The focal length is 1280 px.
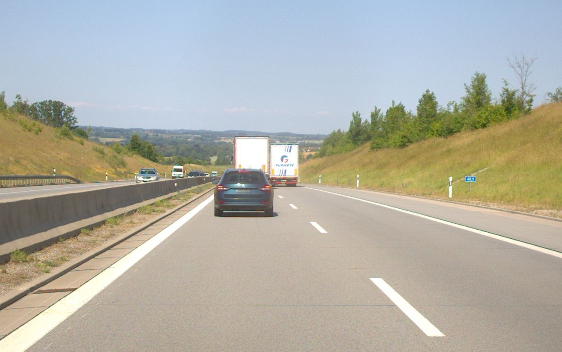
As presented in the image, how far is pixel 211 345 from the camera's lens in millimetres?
10796

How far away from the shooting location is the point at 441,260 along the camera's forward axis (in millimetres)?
20702

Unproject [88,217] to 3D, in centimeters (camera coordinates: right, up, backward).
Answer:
(-409, -88, -2717)

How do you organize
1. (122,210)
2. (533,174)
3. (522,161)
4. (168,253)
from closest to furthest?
(168,253) → (122,210) → (533,174) → (522,161)

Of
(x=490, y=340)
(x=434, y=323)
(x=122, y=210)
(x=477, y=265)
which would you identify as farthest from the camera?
(x=122, y=210)

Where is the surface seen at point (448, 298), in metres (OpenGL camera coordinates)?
(1.95, -1.41, -14.85)

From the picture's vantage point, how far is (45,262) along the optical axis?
19169 mm

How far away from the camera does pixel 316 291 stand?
15.6 meters

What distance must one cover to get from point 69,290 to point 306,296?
3.15 m

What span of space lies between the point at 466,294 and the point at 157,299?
372 centimetres

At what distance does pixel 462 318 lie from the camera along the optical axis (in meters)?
12.8

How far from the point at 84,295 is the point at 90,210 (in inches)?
515

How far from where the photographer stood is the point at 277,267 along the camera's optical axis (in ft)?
63.2

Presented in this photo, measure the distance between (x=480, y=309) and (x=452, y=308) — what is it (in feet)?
0.98

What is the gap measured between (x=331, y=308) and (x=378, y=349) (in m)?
3.07

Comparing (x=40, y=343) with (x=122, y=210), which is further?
(x=122, y=210)

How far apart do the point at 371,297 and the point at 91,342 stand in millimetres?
4754

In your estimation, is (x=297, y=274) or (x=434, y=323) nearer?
(x=434, y=323)

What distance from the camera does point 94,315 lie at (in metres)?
12.9

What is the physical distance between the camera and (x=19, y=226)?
1986 centimetres

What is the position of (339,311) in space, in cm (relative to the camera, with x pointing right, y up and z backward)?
(61, -141, -1341)

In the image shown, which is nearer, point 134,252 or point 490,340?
point 490,340

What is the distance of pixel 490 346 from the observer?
10903 millimetres
